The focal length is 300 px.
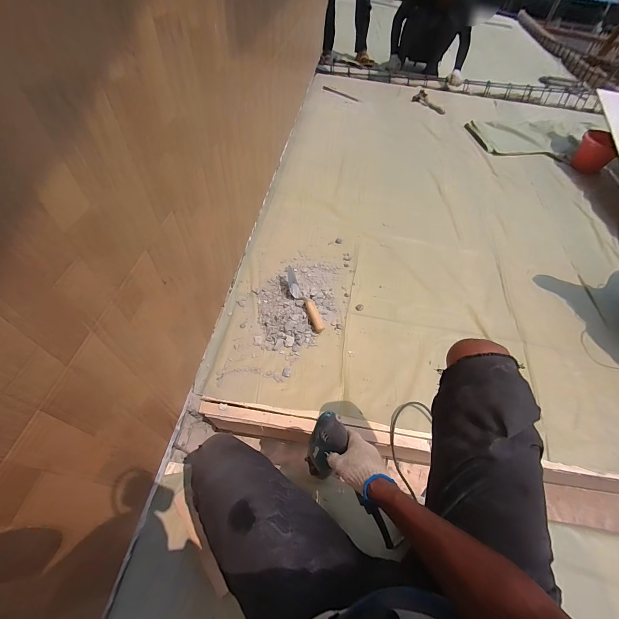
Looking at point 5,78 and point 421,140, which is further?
point 421,140

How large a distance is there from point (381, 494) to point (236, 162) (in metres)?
0.81

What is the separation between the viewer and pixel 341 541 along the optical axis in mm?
512

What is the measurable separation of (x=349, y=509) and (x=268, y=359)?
46.4 centimetres

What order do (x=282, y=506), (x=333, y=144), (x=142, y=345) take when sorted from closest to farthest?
(x=142, y=345)
(x=282, y=506)
(x=333, y=144)

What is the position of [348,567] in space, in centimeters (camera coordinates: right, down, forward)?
(6.3, 41.2, 48.1)

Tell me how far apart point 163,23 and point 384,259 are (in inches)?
39.44

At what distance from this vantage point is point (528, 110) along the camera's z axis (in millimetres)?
1950

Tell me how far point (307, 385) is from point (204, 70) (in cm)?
79.5

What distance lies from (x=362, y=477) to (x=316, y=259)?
875mm

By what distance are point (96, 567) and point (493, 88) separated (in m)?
3.07

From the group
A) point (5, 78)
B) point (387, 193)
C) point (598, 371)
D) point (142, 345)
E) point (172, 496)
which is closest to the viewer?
point (5, 78)

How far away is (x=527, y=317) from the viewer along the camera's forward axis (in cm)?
116.6

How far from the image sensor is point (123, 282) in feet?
1.39

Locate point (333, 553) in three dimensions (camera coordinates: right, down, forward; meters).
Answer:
(0.039, 0.403, 0.496)

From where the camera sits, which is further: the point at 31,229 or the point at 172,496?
the point at 172,496

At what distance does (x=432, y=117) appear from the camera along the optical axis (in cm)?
197.0

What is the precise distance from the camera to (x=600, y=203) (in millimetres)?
1677

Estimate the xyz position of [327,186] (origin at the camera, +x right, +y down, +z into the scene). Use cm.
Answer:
(9.3, -61.9, 151.3)

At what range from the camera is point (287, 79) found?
1.22 metres

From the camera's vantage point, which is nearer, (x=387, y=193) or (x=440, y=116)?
(x=387, y=193)

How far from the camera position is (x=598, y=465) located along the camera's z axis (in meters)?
0.84

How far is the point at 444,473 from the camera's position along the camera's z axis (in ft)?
1.52
